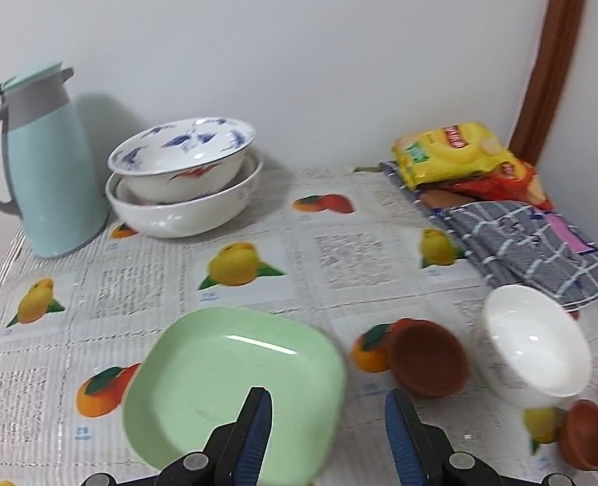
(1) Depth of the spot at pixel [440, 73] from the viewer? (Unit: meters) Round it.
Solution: 0.52 m.
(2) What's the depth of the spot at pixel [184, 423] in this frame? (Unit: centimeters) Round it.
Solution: 21 cm.
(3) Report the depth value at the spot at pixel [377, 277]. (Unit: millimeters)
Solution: 355 mm.
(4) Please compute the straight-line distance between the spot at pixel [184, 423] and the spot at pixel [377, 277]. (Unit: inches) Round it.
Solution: 9 in.
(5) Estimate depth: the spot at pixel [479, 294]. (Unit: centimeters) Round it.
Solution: 34 cm.
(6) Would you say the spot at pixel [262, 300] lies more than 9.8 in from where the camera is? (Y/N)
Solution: Y.
